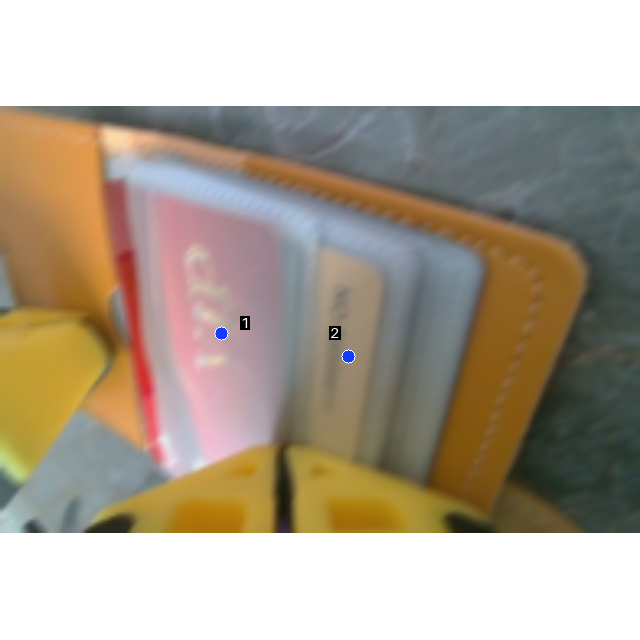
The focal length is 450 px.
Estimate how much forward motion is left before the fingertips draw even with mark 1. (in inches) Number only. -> 0.4
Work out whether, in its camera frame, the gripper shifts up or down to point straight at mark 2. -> up
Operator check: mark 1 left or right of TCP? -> left
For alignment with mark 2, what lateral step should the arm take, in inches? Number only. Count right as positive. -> 0.4
